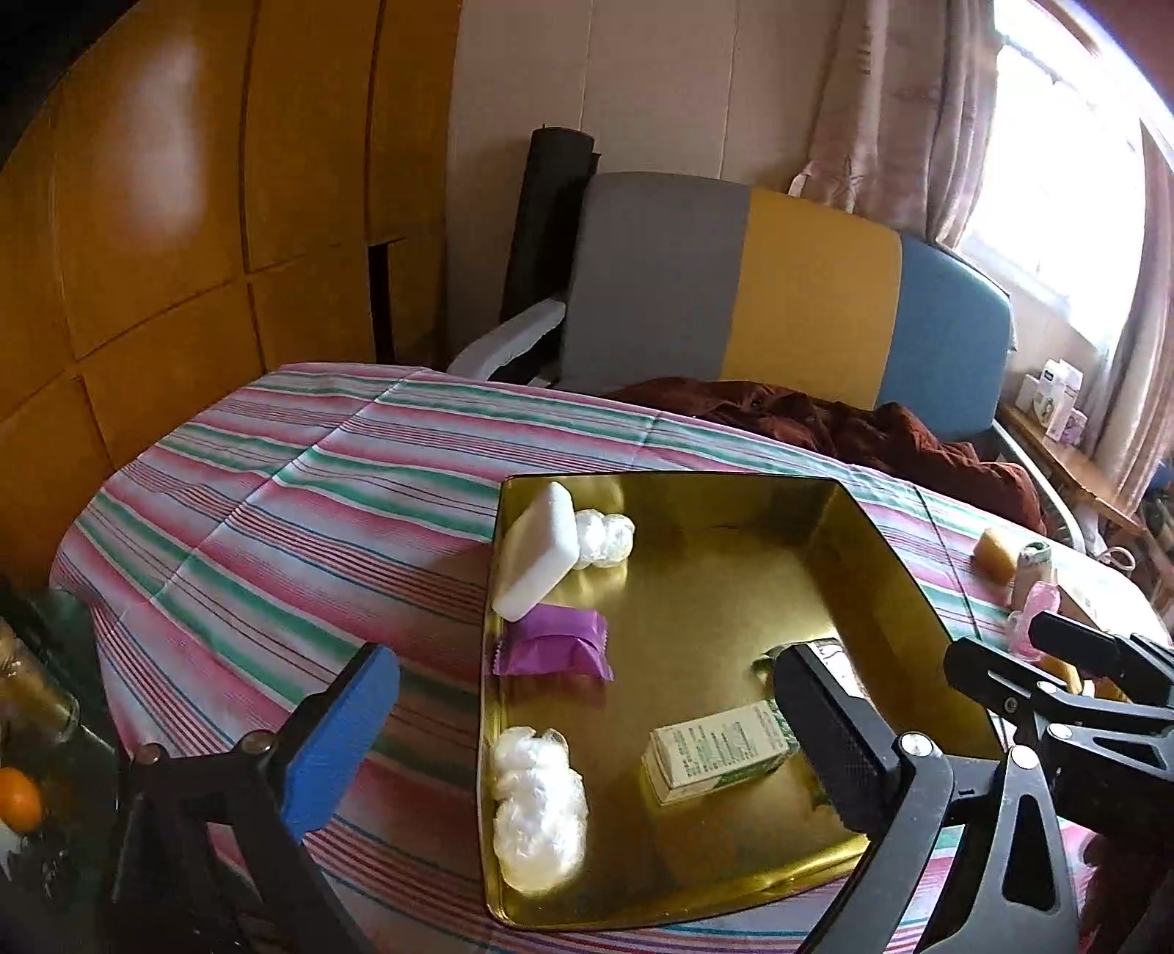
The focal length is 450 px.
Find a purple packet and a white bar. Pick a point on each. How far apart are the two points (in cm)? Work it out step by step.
Purple packet: pixel (555, 652), depth ≈ 23.3 cm
White bar: pixel (534, 562), depth ≈ 23.8 cm
Difference across the image ≈ 4.9 cm
Depth difference = 23.8 − 23.3 = 0.5 cm
Distance = √(difference across the image² + depth difference²) = √(4.9² + 0.5²) = 4.9 cm
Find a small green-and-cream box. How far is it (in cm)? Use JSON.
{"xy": [716, 753], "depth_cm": 17.8}
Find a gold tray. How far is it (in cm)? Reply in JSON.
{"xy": [866, 544], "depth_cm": 29.8}
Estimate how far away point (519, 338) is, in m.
0.77
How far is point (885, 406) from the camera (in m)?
0.78
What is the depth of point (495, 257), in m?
1.21
